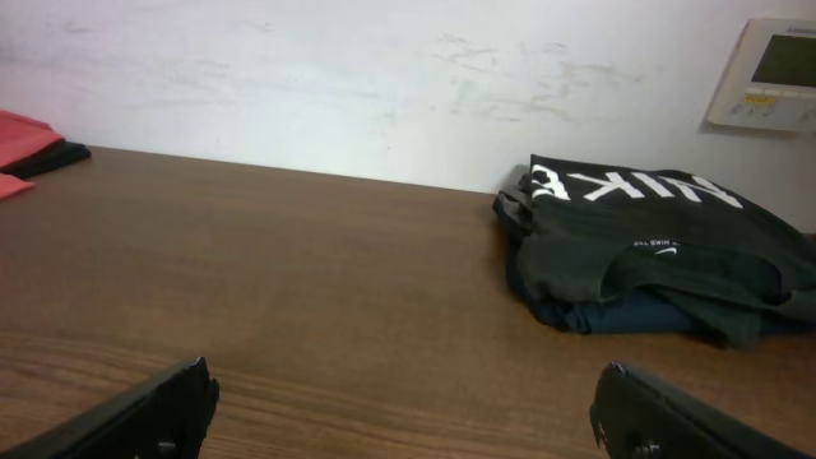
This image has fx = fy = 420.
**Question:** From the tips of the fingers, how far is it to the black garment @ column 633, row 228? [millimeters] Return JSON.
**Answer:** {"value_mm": 372}

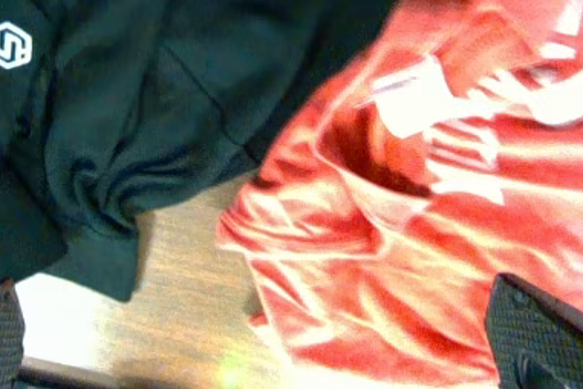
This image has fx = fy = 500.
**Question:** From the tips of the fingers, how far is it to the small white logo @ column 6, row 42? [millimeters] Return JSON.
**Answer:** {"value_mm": 205}

